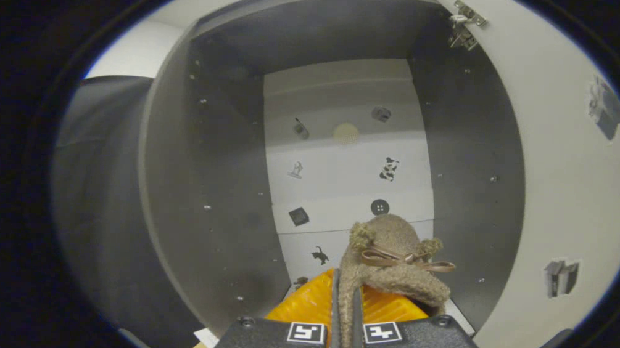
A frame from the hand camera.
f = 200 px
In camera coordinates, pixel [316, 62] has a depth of 0.436 meters.
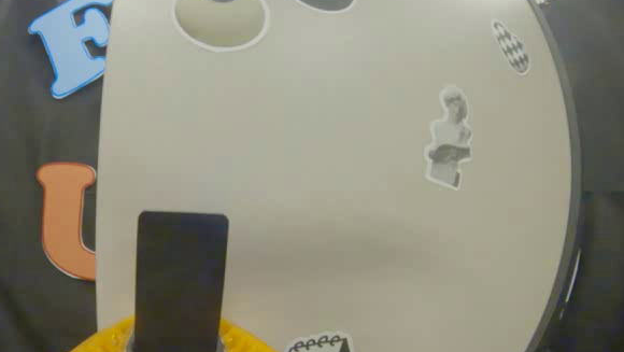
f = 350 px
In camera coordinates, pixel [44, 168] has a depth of 0.706 meters.
